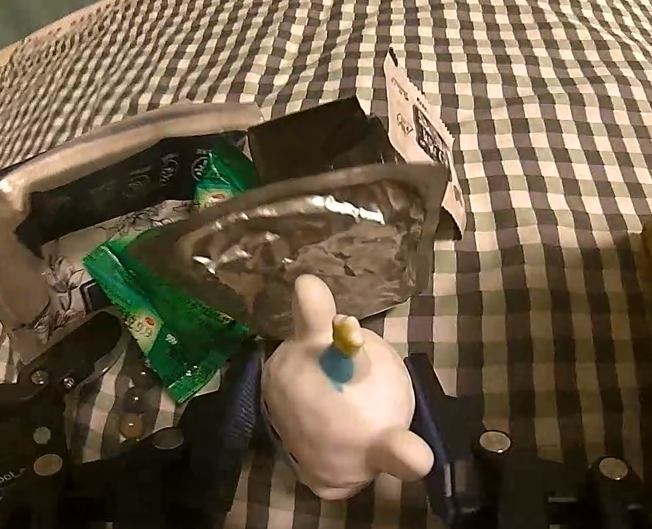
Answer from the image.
the spot at pixel (455, 387)-the spot at pixel (281, 79) closer to camera: The spot at pixel (455, 387)
the spot at pixel (391, 460)-the spot at pixel (503, 273) closer to camera: The spot at pixel (391, 460)
the spot at pixel (264, 362)-the spot at pixel (591, 72) closer to camera: The spot at pixel (264, 362)
